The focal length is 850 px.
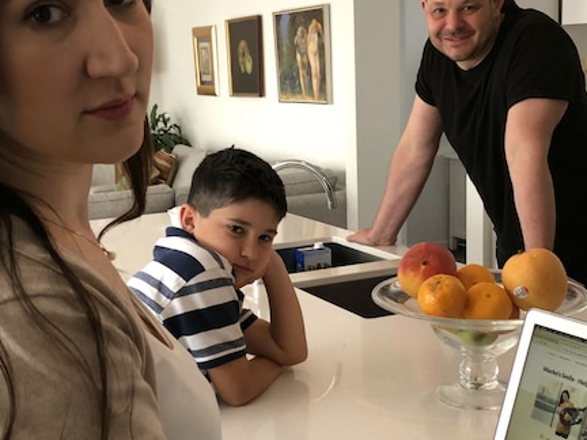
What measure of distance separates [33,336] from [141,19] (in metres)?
0.27

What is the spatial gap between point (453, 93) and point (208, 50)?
4098 millimetres

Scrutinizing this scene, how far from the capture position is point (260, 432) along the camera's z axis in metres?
1.29

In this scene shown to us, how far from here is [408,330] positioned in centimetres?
171

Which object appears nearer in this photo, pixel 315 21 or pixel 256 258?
pixel 256 258

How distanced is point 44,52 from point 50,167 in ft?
0.36

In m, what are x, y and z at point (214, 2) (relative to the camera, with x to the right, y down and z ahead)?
(-0.56, -1.54, 5.98)

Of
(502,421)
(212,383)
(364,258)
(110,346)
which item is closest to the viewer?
(110,346)

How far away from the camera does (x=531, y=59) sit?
2016 mm

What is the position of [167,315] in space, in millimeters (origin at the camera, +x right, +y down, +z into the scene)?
(-197, 150, 1329)

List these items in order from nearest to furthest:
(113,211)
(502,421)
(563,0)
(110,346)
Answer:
(110,346), (502,421), (563,0), (113,211)

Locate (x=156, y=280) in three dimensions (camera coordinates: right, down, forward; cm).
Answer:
(-22, 10, 136)

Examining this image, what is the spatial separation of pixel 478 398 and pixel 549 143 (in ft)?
2.87

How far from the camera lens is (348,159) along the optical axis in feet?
15.1

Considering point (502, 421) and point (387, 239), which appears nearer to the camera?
point (502, 421)

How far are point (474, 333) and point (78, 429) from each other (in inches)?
34.2

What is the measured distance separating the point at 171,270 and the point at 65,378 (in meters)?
0.81

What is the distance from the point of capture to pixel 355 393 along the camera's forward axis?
1412 millimetres

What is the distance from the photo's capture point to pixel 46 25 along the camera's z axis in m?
0.59

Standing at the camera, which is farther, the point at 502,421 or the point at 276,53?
the point at 276,53

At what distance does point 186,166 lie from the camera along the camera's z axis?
233 inches

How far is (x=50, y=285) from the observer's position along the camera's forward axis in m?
0.56

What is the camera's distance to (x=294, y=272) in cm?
241
